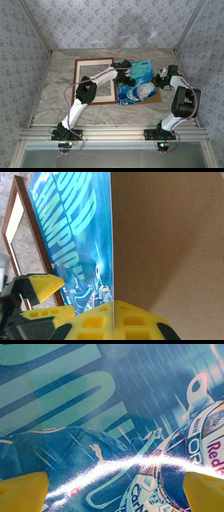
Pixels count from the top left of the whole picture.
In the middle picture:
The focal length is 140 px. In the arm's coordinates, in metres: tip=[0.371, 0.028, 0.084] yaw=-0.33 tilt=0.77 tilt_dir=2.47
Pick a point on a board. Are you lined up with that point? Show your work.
Board: pixel (168, 242)
Going straight down, the gripper lands at: (158, 279)
Error right in the picture: about 0.008 m
Error up in the picture: about 0.040 m
Picture right, in the arm's axes = (cos(yaw), sin(yaw)) = (cos(-0.33), sin(-0.33)) = (0.946, -0.324)
Picture up, in the arm's axes = (-sin(yaw), cos(yaw)) = (0.324, 0.946)
Move = error right * picture right + error up * picture up = 0.008 * (0.946, -0.324) + 0.040 * (0.324, 0.946) = (0.021, 0.035) m
Goal = tip + move = (0.371, 0.028) + (0.021, 0.035) = (0.392, 0.063) m
Distance to move = sqrt(0.021^2 + 0.035^2) = 0.041 m
Lined up (within 0.02 m)? 0.041 >= 0.02, so no
